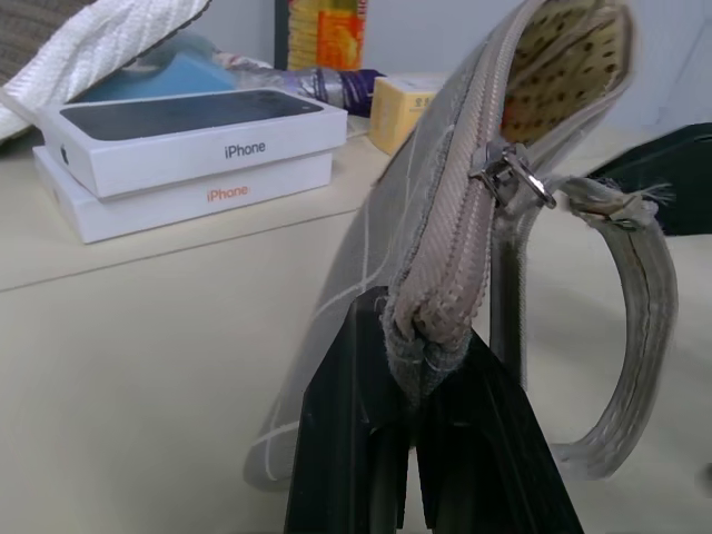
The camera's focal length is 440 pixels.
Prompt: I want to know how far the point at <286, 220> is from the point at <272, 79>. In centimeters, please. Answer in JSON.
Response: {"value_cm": 23.2}

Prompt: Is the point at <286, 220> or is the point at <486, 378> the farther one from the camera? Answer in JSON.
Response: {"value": "point at <286, 220>"}

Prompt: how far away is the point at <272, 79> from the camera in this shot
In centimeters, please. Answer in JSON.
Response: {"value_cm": 45.2}

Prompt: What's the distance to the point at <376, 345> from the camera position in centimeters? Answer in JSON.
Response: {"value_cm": 6.9}

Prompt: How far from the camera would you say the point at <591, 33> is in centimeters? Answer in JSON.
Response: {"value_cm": 11.2}

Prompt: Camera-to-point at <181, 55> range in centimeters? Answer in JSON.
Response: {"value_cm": 34.8}

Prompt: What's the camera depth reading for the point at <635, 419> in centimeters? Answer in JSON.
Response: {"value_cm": 9.5}

